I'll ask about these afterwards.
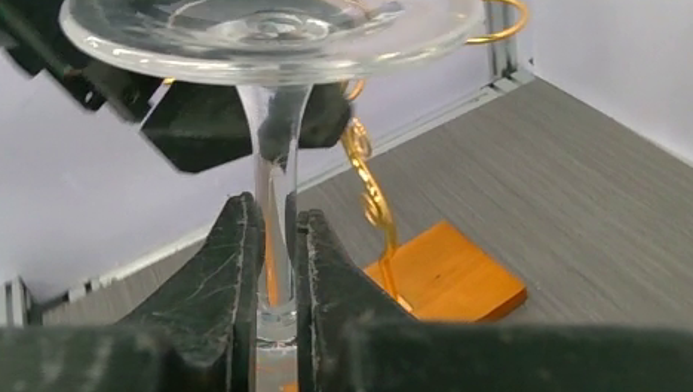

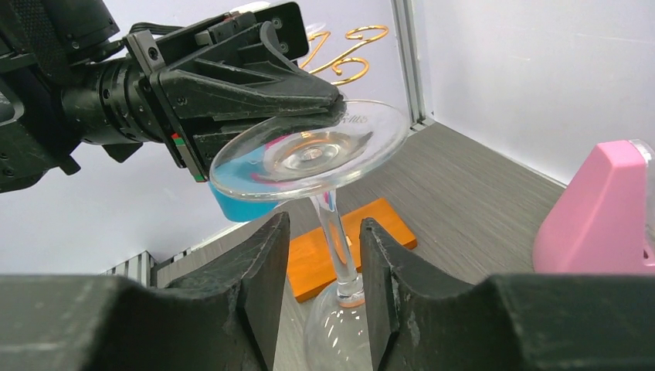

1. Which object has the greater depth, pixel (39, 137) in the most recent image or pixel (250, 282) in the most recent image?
Depth comparison of pixel (39, 137) in the most recent image and pixel (250, 282) in the most recent image: the farther is pixel (39, 137) in the most recent image.
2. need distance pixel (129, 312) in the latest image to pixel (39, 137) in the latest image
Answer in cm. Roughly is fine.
The distance of pixel (129, 312) in the latest image from pixel (39, 137) in the latest image is about 24 cm.
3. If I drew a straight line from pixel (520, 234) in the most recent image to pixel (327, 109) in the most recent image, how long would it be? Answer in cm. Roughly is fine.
Pixel (520, 234) in the most recent image and pixel (327, 109) in the most recent image sit about 48 cm from each other.
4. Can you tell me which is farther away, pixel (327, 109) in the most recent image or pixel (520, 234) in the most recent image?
Of the pair pixel (327, 109) in the most recent image and pixel (520, 234) in the most recent image, the one farther out is pixel (520, 234) in the most recent image.
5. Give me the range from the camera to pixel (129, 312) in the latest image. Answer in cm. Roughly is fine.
The camera depth at pixel (129, 312) in the latest image is 4 cm.
